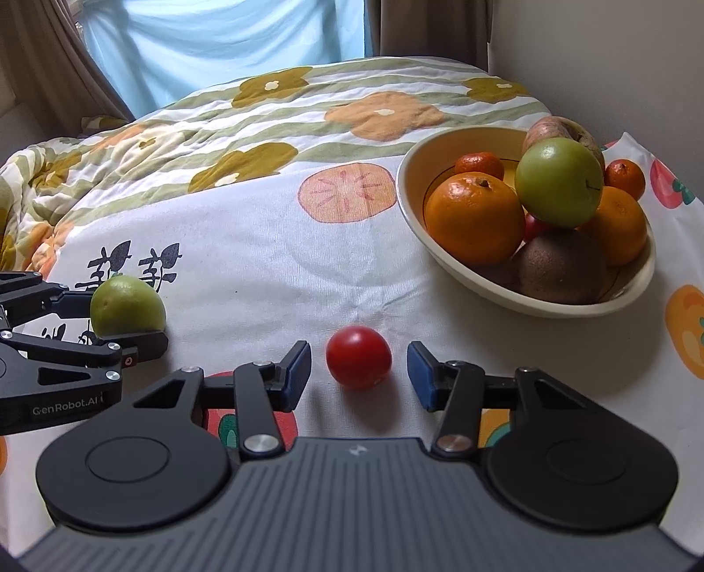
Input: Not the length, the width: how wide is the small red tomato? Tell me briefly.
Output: The small red tomato: about 3.0 centimetres.
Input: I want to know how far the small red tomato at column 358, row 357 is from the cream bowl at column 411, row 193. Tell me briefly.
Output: Roughly 12.2 centimetres.
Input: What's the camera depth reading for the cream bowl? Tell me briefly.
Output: 21.6 centimetres from the camera.
